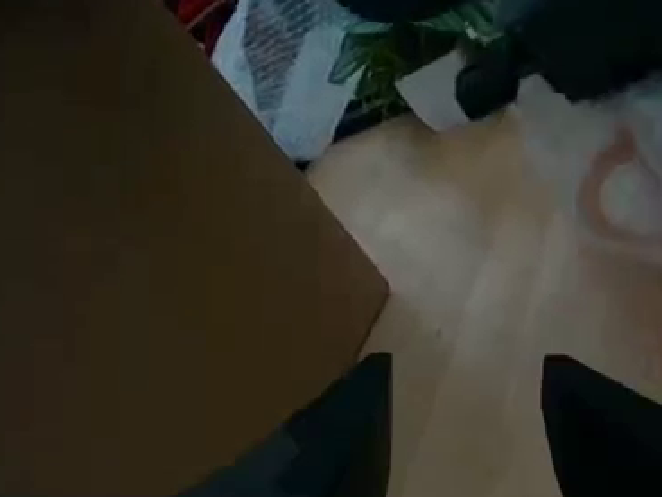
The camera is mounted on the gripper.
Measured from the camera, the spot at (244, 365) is 0.316 m away.
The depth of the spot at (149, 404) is 0.277 m.
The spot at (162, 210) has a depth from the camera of 0.299 m.
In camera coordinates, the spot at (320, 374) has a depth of 0.350 m.
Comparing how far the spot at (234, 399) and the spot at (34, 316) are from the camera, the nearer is the spot at (34, 316).
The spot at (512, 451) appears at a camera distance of 0.247 m.
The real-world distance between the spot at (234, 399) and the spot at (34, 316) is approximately 0.102 m.
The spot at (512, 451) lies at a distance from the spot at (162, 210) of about 0.201 m.
